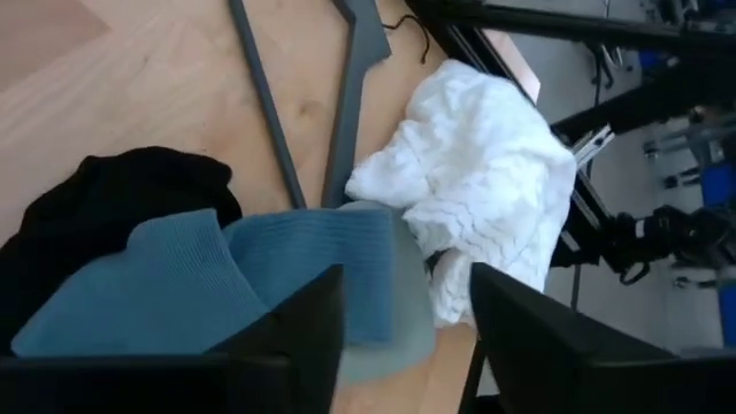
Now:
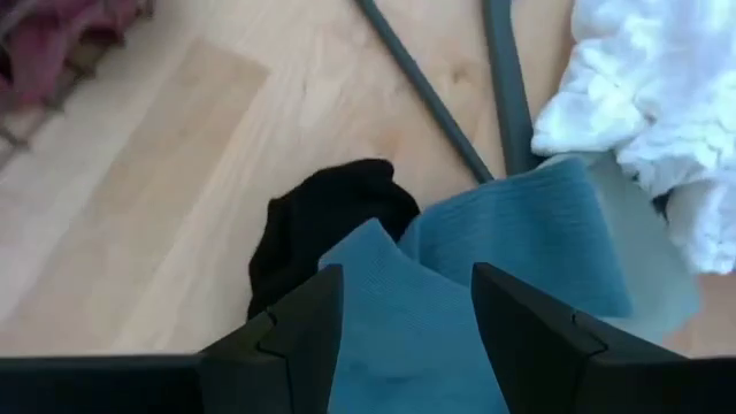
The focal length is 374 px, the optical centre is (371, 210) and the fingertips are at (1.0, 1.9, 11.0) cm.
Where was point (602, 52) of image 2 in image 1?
[415, 132]
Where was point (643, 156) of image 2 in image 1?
[418, 218]
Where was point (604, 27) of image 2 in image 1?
[422, 115]
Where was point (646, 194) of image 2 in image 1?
[421, 252]
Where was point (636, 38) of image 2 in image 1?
[438, 130]
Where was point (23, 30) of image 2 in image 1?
out of view
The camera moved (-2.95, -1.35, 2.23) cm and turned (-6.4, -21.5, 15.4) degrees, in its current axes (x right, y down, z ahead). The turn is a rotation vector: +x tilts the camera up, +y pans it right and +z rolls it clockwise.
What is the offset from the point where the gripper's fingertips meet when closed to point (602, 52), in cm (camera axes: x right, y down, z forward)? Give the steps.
Same point in image 1: (415, 132)
Lens distortion: small
Without the rotation = (415, 132) rotated by (6.4, 21.5, -15.4) degrees = (541, 44)
Disparity in x = 541 - 602 = -61 px
Pixels from centre = 541 - 371 = 170 px
Depth = (focal length * move right - pixels from centre * move ahead) / disparity = (374 * (-2.95) - 170 * 2.23) / (-61) = (-1103.3 - 379.1) / (-61) = -1482.4 / (-61) = 24.3 cm
Right of the camera ~ 15.2 cm
Down from the camera ~ -10.5 cm
Offset = (right, down, depth) - fingertips = (15.2, -10.5, 24.3) - (1.0, 1.9, 11.0) = (14.2, -12.4, 13.3) cm
Would closing now pinch that exact spot? no
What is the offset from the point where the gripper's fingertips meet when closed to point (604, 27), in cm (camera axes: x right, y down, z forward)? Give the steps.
Same point in image 1: (422, 115)
Lens distortion: small
Without the rotation = (422, 115) rotated by (6.4, 21.5, -15.4) degrees = (544, 21)
Disparity in x = 544 - 604 = -60 px
Pixels from centre = 544 - 371 = 173 px
Depth = (focal length * move right - pixels from centre * move ahead) / disparity = (374 * (-2.95) - 173 * 2.23) / (-60) = (-1103.3 - 385.79) / (-60) = -1489.09 / (-60) = 24.8 cm
Right of the camera ~ 15.7 cm
Down from the camera ~ -12.4 cm
Offset = (right, down, depth) - fingertips = (15.7, -12.4, 24.8) - (1.0, 1.9, 11.0) = (14.7, -14.3, 13.8) cm
Would closing now pinch that exact spot? no
